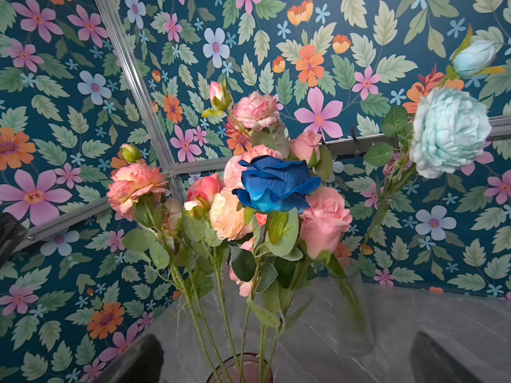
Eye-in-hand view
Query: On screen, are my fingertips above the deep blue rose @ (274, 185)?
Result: No.
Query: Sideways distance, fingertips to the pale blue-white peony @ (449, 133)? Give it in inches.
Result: Right 5.8 in.
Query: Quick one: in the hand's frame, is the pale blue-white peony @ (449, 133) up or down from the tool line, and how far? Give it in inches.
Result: Up 1.6 in.
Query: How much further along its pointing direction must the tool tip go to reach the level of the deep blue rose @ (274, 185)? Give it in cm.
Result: 11.3 cm.
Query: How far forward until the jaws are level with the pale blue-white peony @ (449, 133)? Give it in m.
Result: 0.162 m.
